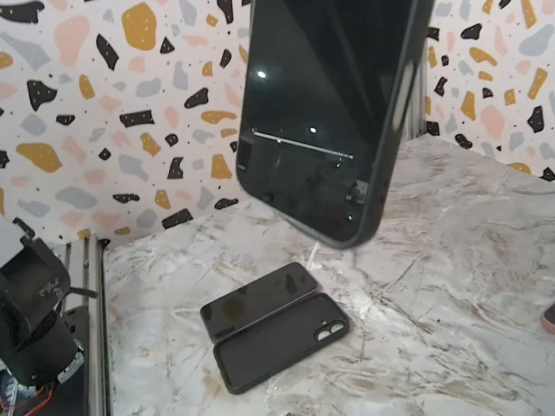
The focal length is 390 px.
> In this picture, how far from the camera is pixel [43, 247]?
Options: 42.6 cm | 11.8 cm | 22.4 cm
42.6 cm
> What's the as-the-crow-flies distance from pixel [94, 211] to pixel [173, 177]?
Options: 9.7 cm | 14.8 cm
14.8 cm
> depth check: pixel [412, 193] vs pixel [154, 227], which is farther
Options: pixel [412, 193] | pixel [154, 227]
pixel [154, 227]
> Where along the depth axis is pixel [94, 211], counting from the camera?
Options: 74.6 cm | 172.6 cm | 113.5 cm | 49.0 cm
74.6 cm
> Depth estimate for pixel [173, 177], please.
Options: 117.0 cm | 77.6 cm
77.6 cm
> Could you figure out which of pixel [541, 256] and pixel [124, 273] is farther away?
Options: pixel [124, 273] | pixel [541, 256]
pixel [124, 273]
